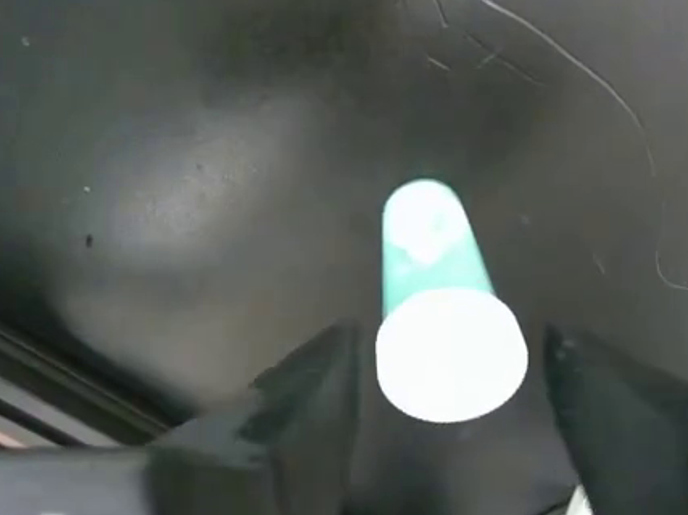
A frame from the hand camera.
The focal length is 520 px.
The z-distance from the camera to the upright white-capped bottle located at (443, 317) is 0.102 m.
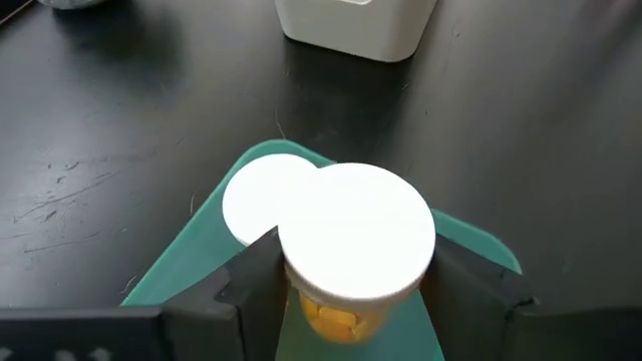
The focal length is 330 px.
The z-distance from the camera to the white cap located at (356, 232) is 0.094 m.
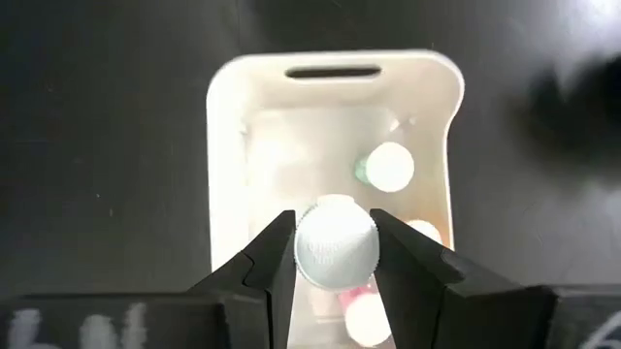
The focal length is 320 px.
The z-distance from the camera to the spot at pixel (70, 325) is 0.036 m.
